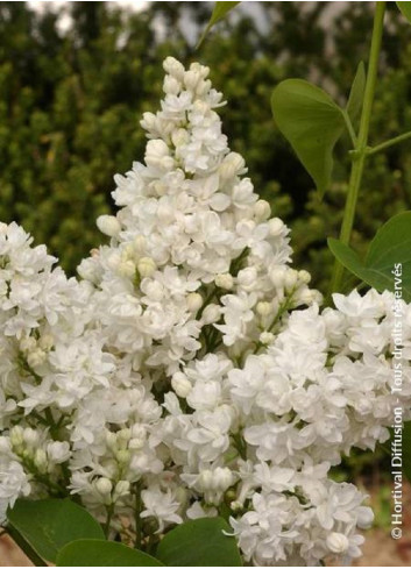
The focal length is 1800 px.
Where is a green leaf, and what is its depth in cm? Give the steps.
Position in the image: (309, 126)
Edge pixels: (291, 79), (328, 185)
Size in pixels = √((328 - 291)² + (185 - 79)²) = 112 px
True size ≈ 6.0 cm
Distance from the camera = focal length · true size / size in pixels = 1800 · 6.0 / 112 = 96.4 cm
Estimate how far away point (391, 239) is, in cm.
89.5
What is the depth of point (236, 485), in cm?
81.2
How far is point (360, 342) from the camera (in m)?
0.793
